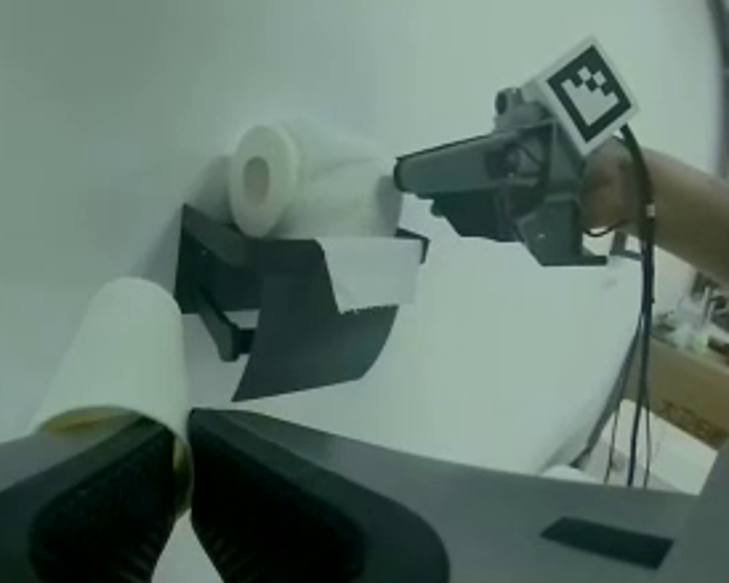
What depth would a depth sensor at the camera report for point 190,200? (Unit: cm)
29.3
Taking 60 cm as the threshold, is point 400,259 beyond it from the camera? True or false?
False.
Give the depth of point 46,363 relative to the camera. (Unit: cm)
25.5
How far apart are point 256,22 and point 46,363 in real space, point to point? (Unit: cm)
33.8
Depth comparison between point 498,123 and point 456,435: which is farther?
point 456,435
Depth of point 256,22 from the viewer? (Unit: cm)
27.9
From this vantage point, how far off is point 530,363? (Unit: cm)
92.5
Measure how far point 530,363 and point 190,200 are from each other. (Unit: cm)
83.1
